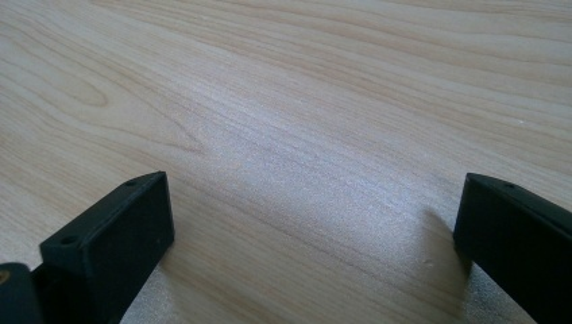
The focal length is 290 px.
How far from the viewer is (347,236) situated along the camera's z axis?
96 millimetres

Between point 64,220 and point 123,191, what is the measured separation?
4.8 centimetres

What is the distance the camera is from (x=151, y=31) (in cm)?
14.0

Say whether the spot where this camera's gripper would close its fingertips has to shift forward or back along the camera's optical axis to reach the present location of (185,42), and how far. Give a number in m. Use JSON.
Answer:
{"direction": "forward", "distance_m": 0.024}

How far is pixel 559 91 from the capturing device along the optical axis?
0.400ft

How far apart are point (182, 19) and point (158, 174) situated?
10.0cm

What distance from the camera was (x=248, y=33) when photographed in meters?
0.14

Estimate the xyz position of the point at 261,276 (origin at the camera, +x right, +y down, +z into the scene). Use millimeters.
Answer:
(-8, 35, 91)

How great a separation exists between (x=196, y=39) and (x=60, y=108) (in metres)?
0.07

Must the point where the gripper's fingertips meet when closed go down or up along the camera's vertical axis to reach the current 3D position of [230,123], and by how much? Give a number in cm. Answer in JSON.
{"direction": "up", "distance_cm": 2.2}

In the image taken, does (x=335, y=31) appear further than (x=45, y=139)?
Yes

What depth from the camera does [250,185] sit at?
10.4 cm

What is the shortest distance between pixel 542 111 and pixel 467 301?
3.34 inches

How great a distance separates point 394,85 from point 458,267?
7.4 centimetres

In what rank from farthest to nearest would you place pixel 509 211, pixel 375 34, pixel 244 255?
1. pixel 375 34
2. pixel 244 255
3. pixel 509 211

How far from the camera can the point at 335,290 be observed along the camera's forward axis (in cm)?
8.9

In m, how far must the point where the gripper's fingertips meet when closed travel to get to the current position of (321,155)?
0.01

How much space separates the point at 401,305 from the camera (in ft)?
0.28

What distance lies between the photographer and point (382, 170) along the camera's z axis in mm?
106

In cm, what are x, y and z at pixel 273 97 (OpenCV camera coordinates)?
(-0.5, -2.6, 12.1)

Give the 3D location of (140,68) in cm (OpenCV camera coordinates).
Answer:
(-6.4, -4.2, 12.9)

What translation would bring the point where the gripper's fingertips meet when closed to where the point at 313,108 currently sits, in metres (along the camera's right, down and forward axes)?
(0.003, -0.028, 0.006)

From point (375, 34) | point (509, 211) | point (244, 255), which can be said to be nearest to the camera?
point (509, 211)

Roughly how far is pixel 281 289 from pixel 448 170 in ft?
0.24

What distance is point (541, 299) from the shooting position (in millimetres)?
60

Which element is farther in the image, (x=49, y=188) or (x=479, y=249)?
(x=49, y=188)
